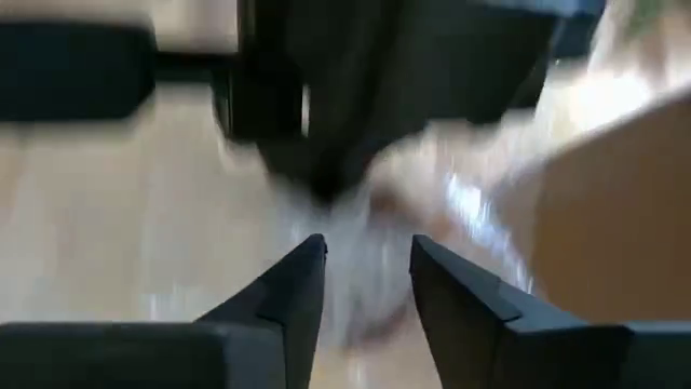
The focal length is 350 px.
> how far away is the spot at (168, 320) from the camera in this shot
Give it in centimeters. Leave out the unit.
23.1
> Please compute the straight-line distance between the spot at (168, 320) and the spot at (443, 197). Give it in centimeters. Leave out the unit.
21.3
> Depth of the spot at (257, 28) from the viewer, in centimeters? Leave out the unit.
9.3
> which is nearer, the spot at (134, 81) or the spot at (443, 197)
spot at (134, 81)
